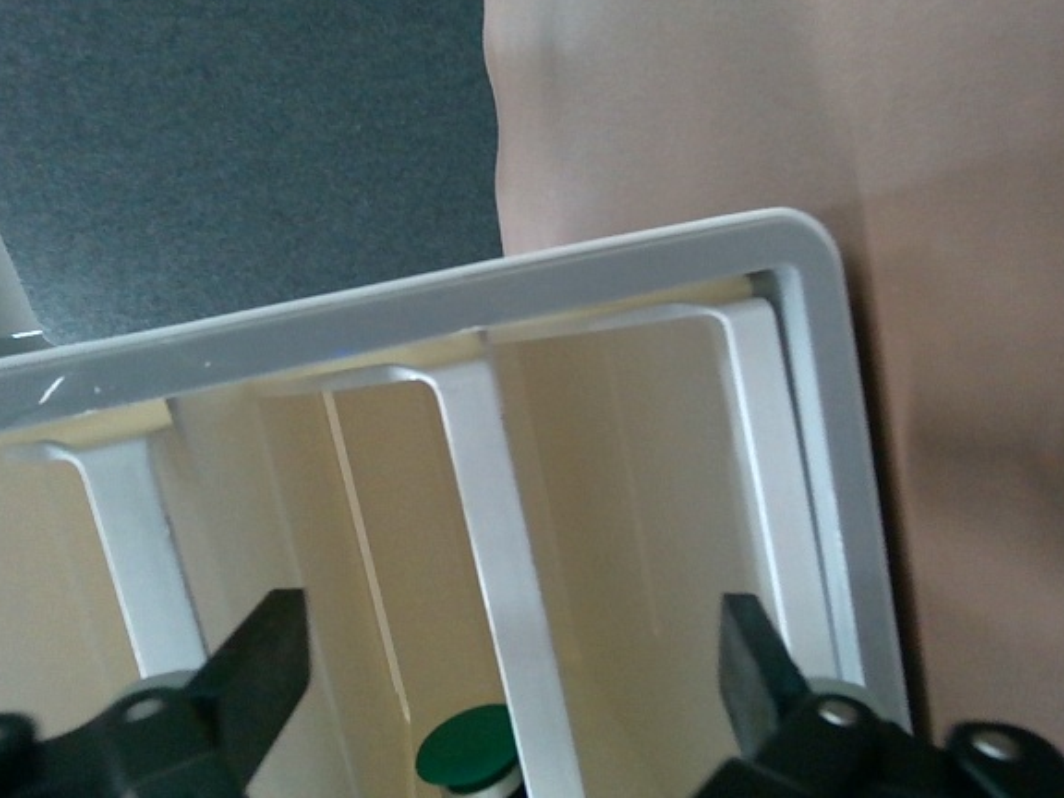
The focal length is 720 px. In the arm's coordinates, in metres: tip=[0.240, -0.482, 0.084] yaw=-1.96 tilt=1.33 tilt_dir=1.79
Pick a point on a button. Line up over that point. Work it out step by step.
Button: at (471, 760)
Spot straight below the gripper: (749, 564)
Error right in the image ≈ -0.018 m
Error up in the image ≈ -0.099 m
Image right, in the arm's axes = (cos(yaw), sin(yaw)) = (cos(-1.96), sin(-1.96)) = (-0.379, -0.925)
Image up, in the arm's axes = (-sin(yaw), cos(yaw)) = (0.925, -0.379)
Move = error right × image right + error up × image up = -0.018 × (-0.379, -0.925) + (-0.099) × (0.925, -0.379) = (-0.085, 0.054) m
Target = tip + move = (0.240, -0.482) + (-0.085, 0.054) = (0.155, -0.428) m
Length of the move = √((-0.085)² + 0.054²) = 0.101 m
Lined up before the move (within 0.02 m)? 0.101 ≥ 0.02, so no
